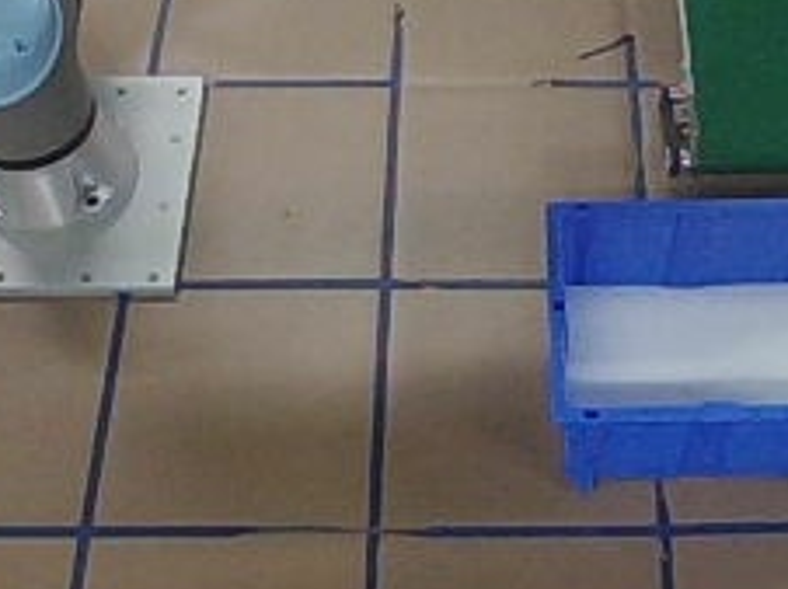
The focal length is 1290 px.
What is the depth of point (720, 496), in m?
1.075
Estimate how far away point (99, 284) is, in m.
1.177
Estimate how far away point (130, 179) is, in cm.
120.8
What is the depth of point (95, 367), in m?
1.143
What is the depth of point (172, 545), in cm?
105.8
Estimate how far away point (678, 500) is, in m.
1.074
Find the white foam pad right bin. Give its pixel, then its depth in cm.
(622, 343), 111.3 cm
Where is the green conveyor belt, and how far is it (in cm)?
(768, 74), 121.1 cm
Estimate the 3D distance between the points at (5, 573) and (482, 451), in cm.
40.3
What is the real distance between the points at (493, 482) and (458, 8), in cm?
53.3
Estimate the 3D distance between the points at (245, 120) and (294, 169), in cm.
7.9
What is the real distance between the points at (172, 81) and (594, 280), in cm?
48.9
